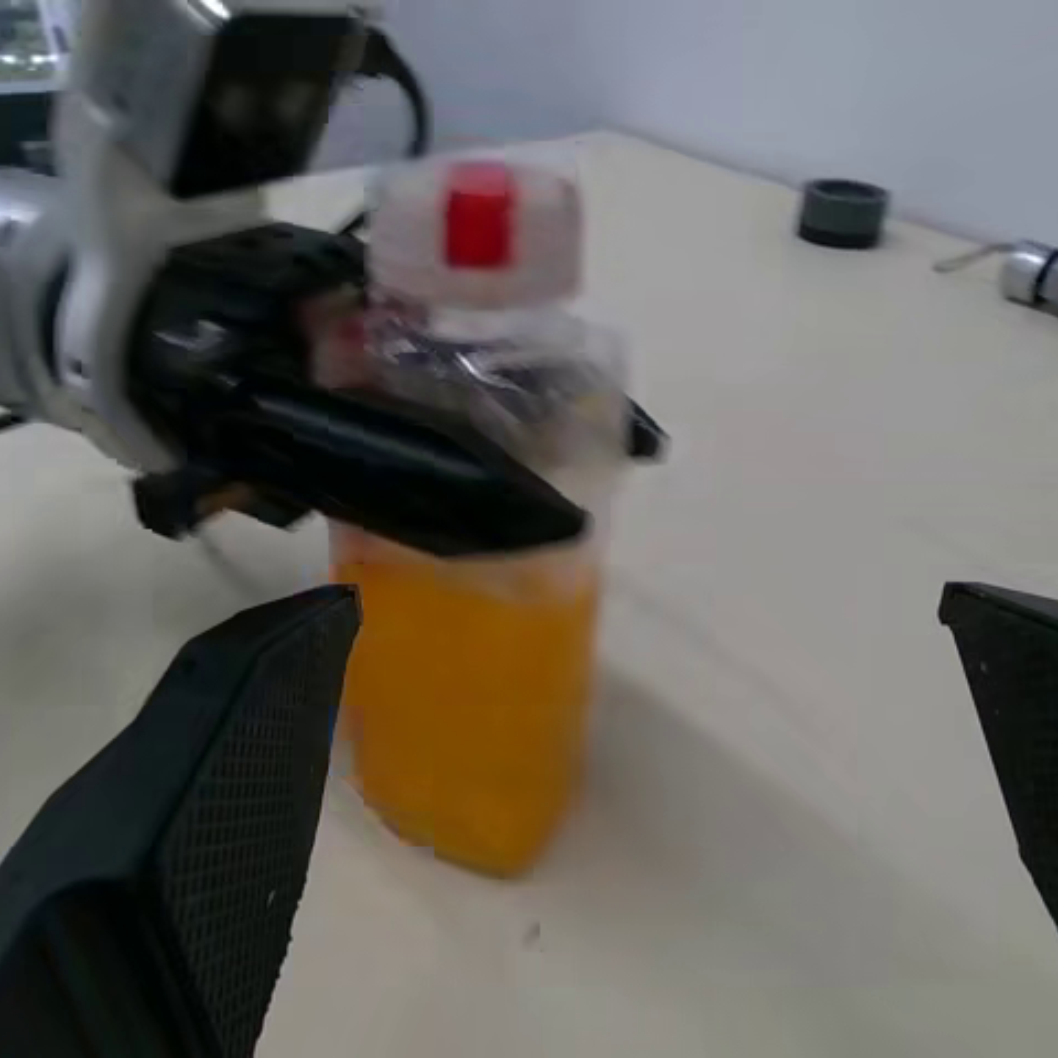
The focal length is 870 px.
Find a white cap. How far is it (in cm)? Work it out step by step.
Location: (470, 232)
Opposite edges: (372, 229), (581, 239)
Span in pixels = √((581 - 372)² + (239 - 229)²) = 209 px
True span ≈ 3.7 cm
Distance from the camera = focal length · true span / span in pixels = 870 · 3.7 / 209 = 15.4 cm
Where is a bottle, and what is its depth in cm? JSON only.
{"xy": [490, 622], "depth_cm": 16.7}
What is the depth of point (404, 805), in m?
0.21
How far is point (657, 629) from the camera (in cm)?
28.3
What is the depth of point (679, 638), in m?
0.28
